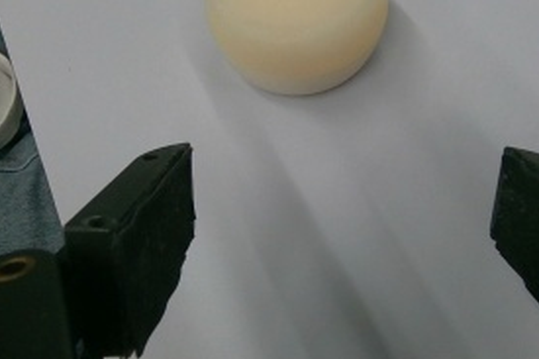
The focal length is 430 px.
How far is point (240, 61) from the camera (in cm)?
14.7
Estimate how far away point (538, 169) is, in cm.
8.2
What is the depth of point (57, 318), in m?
0.05
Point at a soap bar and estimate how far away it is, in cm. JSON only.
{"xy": [296, 0], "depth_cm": 13.7}
